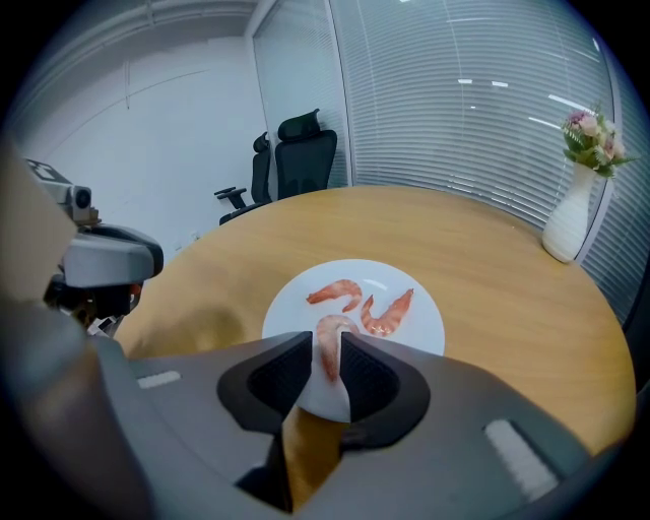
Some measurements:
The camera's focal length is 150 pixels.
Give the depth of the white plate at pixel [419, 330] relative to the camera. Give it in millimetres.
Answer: 104 millimetres
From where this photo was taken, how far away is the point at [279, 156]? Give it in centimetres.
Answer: 93.9 centimetres
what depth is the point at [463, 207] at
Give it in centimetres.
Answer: 32.8 centimetres
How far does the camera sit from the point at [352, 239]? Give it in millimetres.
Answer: 241 millimetres
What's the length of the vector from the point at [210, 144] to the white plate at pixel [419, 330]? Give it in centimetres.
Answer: 199.1 centimetres
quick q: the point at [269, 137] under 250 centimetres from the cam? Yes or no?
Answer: yes
